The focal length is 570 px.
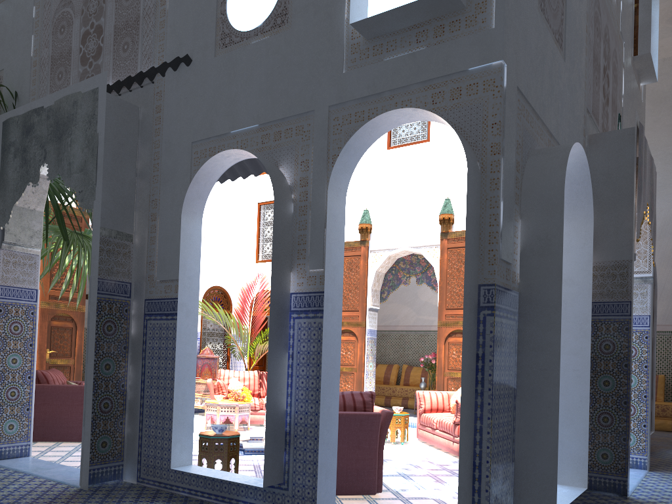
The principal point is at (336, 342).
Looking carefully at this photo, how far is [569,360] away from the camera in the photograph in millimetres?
2997

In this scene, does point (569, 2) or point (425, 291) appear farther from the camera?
point (425, 291)

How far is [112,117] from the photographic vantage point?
3.42m

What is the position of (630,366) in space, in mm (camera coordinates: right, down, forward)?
(1805, 145, 3518)

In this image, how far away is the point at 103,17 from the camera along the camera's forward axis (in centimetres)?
383

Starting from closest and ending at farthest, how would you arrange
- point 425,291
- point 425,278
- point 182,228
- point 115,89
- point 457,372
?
point 182,228 → point 115,89 → point 457,372 → point 425,278 → point 425,291

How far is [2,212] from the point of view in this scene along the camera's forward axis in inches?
154

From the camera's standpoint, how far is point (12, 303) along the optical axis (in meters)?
4.00

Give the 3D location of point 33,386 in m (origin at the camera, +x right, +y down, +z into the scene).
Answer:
(-2.17, 0.32, 4.14)

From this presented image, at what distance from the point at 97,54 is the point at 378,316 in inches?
286

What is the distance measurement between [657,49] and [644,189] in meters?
3.00

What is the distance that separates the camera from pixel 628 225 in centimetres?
361

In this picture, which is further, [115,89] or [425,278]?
[425,278]

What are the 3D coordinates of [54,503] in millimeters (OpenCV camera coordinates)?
(-1441, 821, 2946)

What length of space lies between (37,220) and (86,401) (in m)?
1.63

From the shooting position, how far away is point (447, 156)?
741 centimetres

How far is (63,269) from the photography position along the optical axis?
5.95m

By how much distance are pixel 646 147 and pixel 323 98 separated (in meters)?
2.42

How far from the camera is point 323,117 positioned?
109 inches

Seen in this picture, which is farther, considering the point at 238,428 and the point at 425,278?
the point at 425,278

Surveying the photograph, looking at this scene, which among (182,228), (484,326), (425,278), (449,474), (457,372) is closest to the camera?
(484,326)

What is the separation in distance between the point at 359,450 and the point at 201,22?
106 inches

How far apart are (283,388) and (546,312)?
1256 mm
